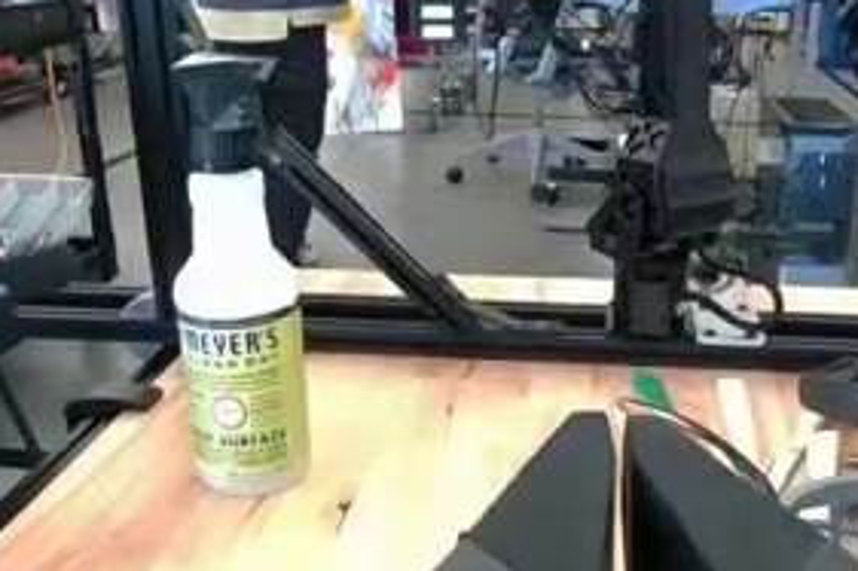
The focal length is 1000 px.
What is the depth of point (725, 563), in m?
0.071
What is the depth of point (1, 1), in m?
2.037
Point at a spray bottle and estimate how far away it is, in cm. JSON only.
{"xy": [236, 291], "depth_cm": 52.9}
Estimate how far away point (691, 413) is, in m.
0.667
